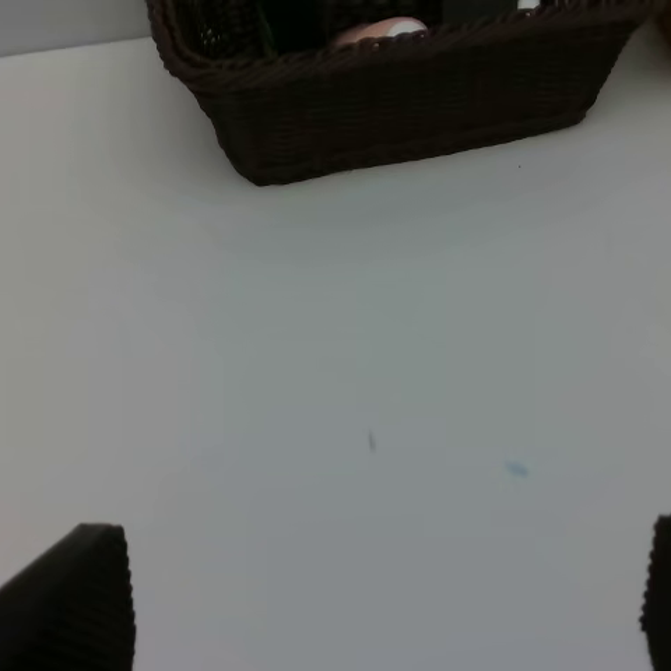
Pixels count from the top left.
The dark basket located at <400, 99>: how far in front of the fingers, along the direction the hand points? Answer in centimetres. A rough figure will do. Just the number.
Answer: 39
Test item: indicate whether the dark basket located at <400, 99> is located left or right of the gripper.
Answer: right
